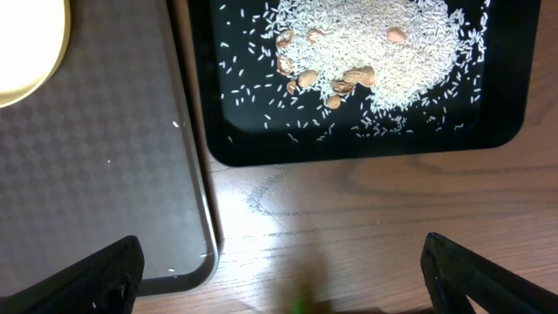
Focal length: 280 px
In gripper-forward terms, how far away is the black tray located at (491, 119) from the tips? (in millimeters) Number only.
189
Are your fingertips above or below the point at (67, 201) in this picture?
below
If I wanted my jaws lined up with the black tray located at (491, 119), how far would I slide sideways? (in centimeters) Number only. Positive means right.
+20.5
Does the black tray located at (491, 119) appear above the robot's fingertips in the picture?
yes
